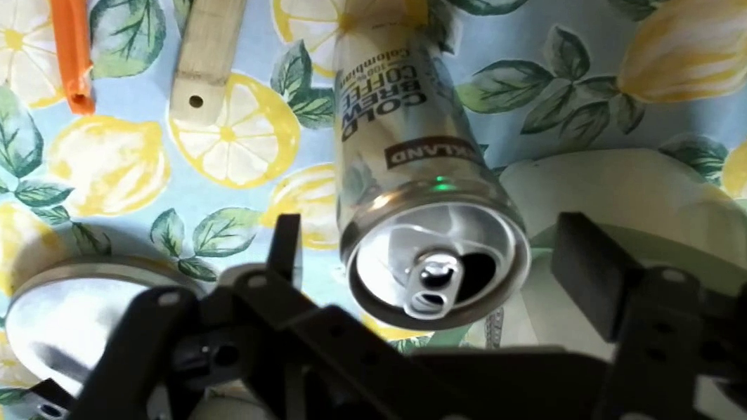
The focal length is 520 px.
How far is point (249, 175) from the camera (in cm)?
31.7
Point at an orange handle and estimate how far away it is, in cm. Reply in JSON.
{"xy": [69, 12], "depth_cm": 24.6}
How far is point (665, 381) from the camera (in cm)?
7.8
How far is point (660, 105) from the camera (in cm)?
29.2
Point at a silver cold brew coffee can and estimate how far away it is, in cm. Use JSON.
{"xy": [409, 118], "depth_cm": 16.8}
